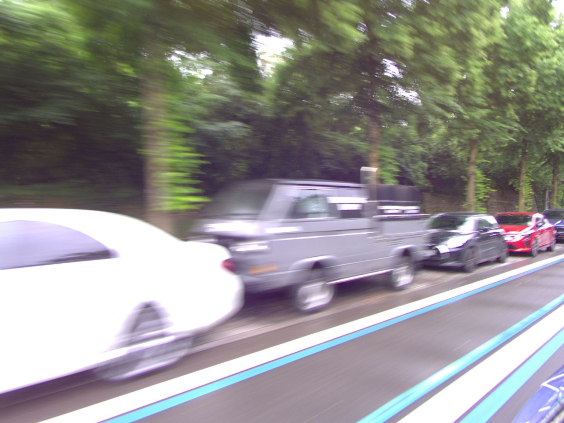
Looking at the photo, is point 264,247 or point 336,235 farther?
point 336,235

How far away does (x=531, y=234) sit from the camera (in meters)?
12.3

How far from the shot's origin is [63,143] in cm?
1270

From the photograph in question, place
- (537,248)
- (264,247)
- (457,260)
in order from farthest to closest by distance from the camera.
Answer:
(537,248) → (457,260) → (264,247)

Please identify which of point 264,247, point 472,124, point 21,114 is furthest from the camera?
point 472,124

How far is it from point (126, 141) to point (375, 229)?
931cm

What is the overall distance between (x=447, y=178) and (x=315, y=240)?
26.6 metres

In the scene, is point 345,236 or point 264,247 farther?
point 345,236

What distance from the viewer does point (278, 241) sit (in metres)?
4.78

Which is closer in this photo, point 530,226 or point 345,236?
point 345,236

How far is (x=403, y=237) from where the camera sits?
6837 mm

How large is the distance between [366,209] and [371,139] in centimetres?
704

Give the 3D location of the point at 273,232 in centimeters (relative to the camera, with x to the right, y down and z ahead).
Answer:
(-11, 26, 474)

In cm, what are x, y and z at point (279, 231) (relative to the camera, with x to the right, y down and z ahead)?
(-3, 25, 483)

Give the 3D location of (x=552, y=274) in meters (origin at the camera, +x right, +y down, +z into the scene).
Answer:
(6.17, 1.38, 8.70)

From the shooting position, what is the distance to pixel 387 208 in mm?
6742

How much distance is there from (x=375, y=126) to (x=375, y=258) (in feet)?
24.0

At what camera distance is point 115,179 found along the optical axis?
43.0 ft

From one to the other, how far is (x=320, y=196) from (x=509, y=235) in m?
9.43

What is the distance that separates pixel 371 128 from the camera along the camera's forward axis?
41.1 feet

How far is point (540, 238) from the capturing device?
12.4m

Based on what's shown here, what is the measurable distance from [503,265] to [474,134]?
7.59 meters

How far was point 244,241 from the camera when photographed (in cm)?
490
